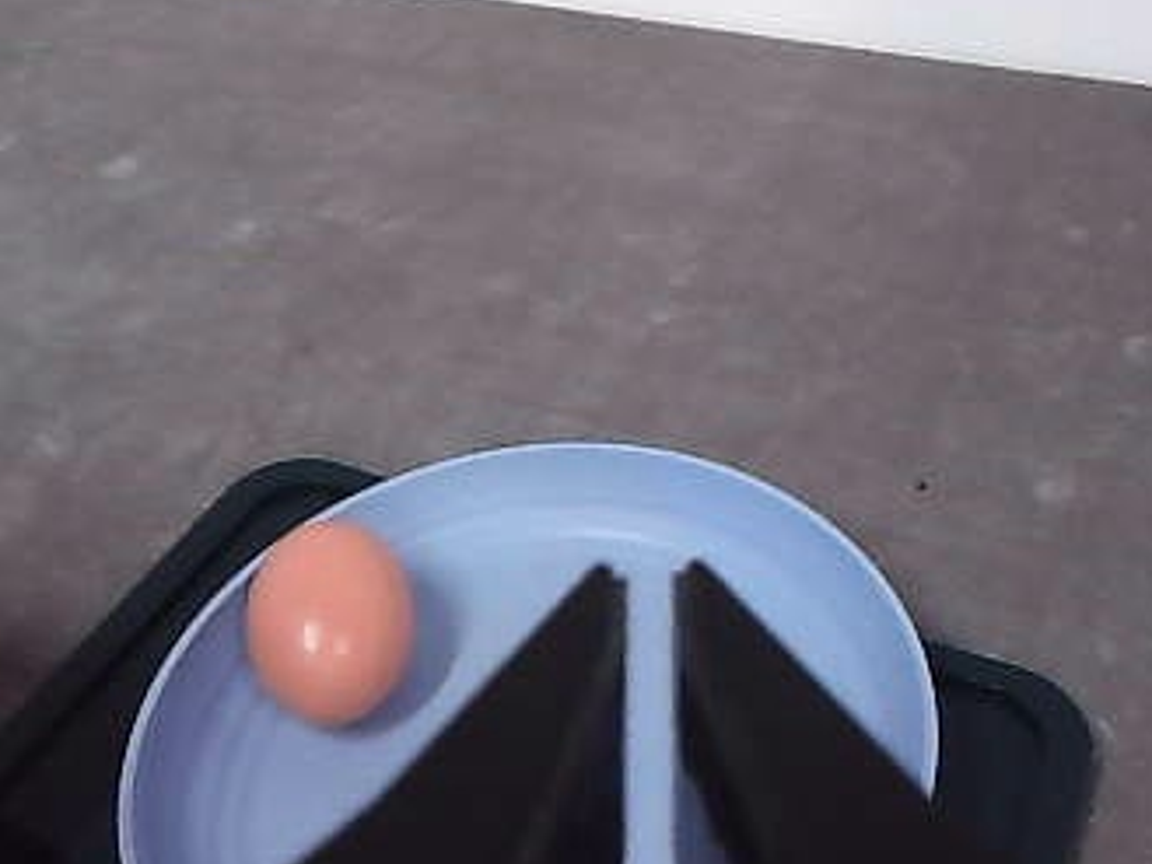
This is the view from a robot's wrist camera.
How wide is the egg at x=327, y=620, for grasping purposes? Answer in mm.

43mm

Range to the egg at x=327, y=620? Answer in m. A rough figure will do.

0.41m

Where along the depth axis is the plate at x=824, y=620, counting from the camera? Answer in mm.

430mm

